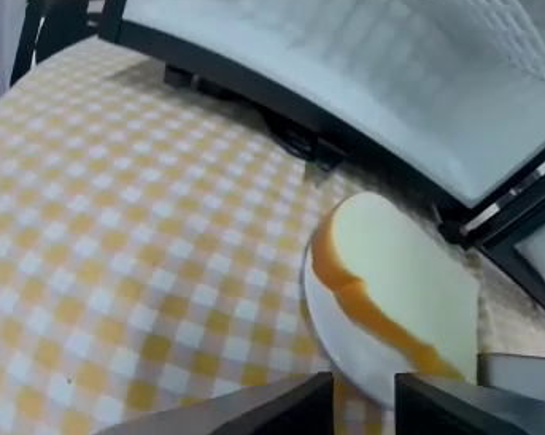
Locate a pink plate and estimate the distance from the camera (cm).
not in view
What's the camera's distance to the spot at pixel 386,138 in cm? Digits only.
19.8
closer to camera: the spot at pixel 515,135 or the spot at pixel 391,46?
spot at pixel 515,135
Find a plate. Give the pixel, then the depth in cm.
334,327, 11.7 centimetres
